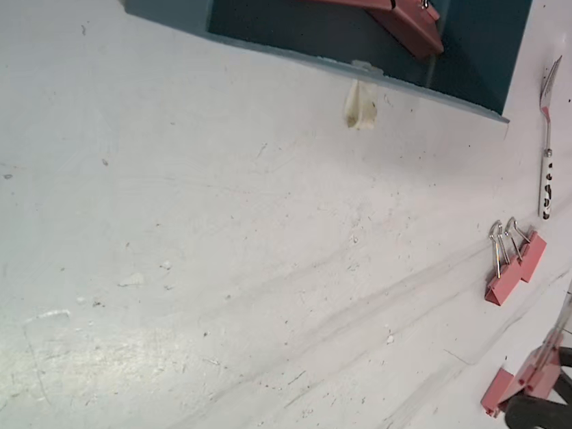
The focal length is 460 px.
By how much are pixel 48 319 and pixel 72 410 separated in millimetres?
42

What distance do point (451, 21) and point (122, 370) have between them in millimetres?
248

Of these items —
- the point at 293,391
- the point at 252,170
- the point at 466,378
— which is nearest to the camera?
the point at 252,170

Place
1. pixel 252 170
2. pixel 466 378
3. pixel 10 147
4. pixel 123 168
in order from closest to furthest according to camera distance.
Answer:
1. pixel 10 147
2. pixel 123 168
3. pixel 252 170
4. pixel 466 378

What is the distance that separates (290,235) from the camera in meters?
0.266

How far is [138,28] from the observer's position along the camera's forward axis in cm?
19.4

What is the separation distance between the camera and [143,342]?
0.764ft

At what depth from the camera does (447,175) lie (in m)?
0.346

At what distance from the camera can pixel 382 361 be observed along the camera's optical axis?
0.364 metres

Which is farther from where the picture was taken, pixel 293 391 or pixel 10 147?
pixel 293 391

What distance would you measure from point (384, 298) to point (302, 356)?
3.01 inches

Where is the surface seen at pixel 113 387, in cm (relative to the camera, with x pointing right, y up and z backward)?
(-6.9, -7.1, -23.2)

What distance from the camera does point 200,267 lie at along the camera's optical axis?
0.239 m

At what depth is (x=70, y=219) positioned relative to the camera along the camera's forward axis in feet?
0.658

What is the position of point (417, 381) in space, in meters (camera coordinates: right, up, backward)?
(0.121, -0.145, -0.410)

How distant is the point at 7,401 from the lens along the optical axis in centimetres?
20.8

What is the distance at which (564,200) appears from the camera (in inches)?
20.77

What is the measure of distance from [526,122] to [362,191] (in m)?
0.224

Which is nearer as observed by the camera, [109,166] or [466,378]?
[109,166]

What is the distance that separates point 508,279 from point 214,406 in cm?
32.0

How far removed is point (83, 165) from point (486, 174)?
311 millimetres

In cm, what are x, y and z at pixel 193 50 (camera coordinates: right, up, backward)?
(-3.3, 6.2, -20.6)

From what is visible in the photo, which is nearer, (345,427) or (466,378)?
(345,427)
